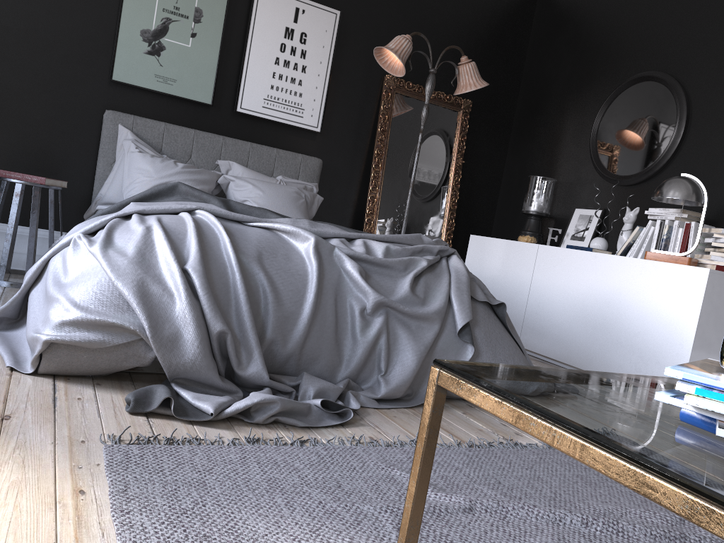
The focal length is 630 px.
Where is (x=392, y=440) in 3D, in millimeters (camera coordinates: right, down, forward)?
(111, 577, 2318)

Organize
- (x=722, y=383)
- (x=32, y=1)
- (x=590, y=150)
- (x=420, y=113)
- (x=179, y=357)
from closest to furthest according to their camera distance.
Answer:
(x=722, y=383) → (x=179, y=357) → (x=32, y=1) → (x=590, y=150) → (x=420, y=113)

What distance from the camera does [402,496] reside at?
71.4 inches

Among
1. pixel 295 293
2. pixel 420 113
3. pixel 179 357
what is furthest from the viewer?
pixel 420 113

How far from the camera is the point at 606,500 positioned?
2079mm

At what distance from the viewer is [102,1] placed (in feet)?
15.4

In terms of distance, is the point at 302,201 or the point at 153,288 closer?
the point at 153,288

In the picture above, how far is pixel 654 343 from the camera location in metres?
3.99

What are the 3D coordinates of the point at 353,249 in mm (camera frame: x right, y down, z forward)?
(-44, -169, 3112)

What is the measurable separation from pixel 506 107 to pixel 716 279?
10.8 ft

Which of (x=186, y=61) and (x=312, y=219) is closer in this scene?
(x=186, y=61)

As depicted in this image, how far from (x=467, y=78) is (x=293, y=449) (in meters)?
4.17

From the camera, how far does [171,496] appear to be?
1.56 metres

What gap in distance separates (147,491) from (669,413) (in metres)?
1.23

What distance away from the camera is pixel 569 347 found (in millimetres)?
4607

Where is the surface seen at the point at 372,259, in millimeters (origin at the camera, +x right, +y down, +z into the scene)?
(49, -115, 2972)

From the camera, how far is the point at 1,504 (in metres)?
1.40

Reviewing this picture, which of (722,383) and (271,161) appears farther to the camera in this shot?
(271,161)

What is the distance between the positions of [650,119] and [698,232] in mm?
1397

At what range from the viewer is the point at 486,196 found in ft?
21.3

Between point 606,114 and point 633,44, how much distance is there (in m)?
0.59

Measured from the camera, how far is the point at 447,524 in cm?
168

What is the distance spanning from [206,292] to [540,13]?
5.37 meters
